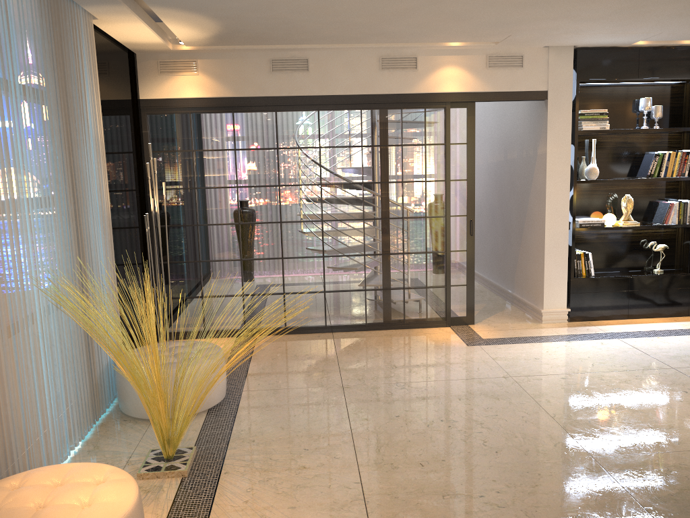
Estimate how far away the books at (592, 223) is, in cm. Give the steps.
Edges: (575, 222), (604, 221)
Real size: about 29.4 cm
Apparent size = sqrt((604 - 575)^2 + (222 - 221)^2) = 29 px
Focal length: about 600 px
Depth = focal length * real size / apparent size = 600 * 29.4 / 29 = 608.3 cm
